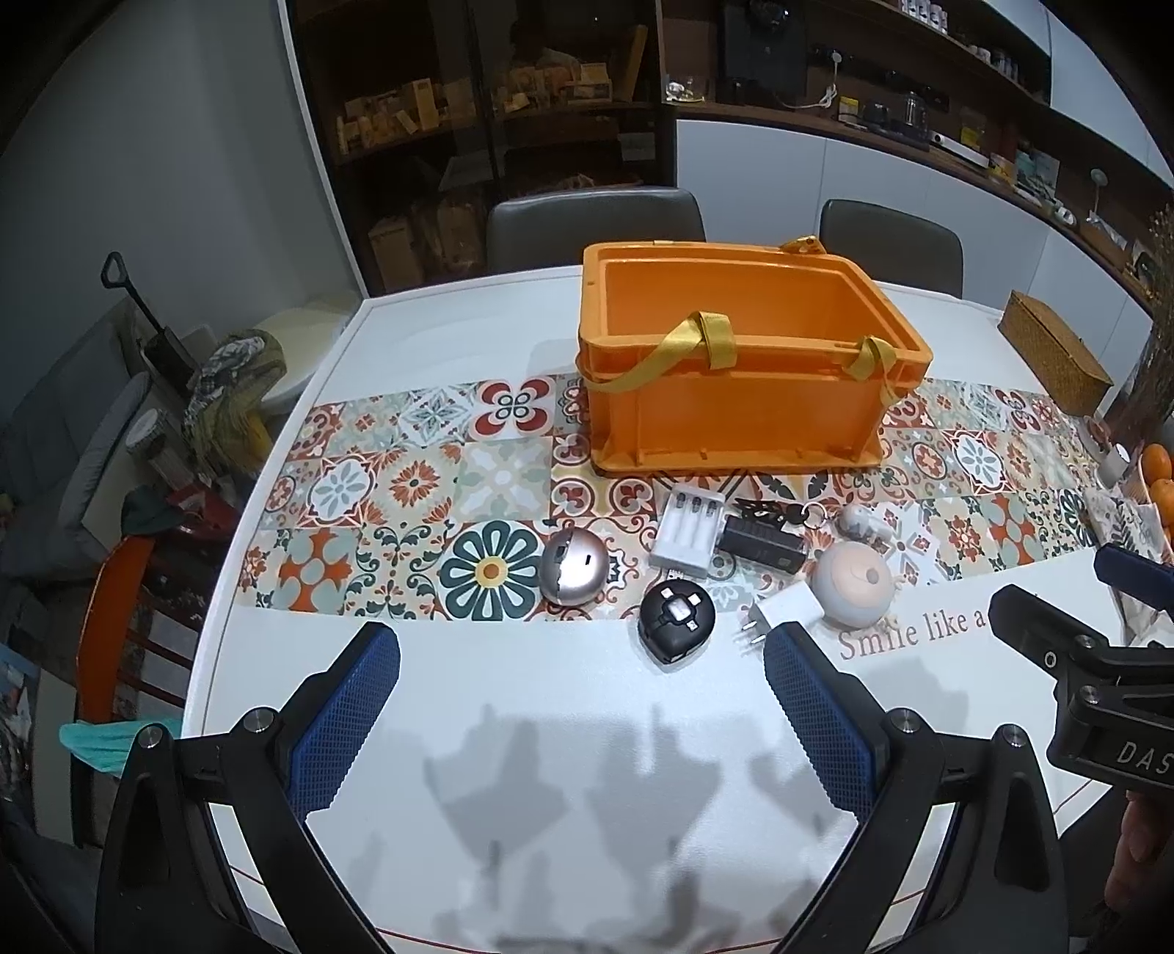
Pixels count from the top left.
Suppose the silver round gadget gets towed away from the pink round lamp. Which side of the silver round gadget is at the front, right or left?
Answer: Left.
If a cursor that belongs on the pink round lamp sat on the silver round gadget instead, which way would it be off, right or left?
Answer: Left.
